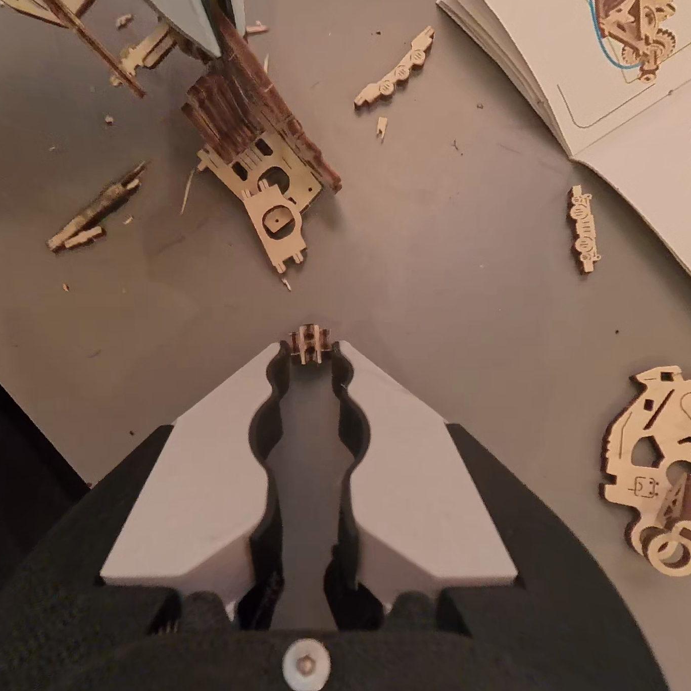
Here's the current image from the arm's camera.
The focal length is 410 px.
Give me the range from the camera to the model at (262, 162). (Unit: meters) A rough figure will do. ~0.17 meters
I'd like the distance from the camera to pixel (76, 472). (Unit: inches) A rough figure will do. ~6 inches
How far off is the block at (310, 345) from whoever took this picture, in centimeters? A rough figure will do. ~15 centimeters
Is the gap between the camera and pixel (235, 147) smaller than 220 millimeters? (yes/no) Yes
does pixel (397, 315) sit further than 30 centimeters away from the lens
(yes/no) No
